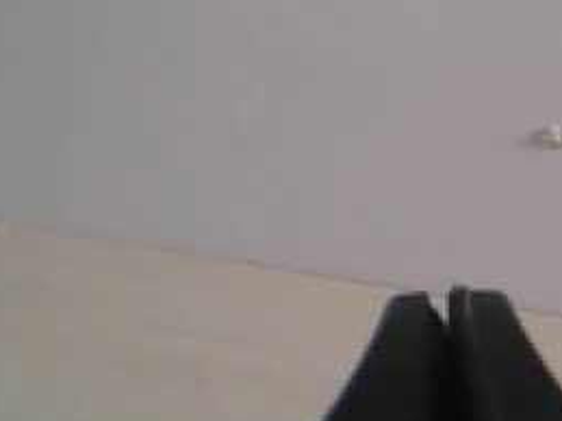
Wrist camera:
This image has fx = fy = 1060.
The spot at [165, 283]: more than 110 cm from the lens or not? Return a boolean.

False

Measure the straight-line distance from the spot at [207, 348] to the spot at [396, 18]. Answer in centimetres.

23.2 cm.

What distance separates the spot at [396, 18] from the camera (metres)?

0.673 m.

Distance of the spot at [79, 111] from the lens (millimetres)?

717 mm.

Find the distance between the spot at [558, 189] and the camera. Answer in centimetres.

71.0 cm.

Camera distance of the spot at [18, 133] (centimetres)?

72.7 cm.

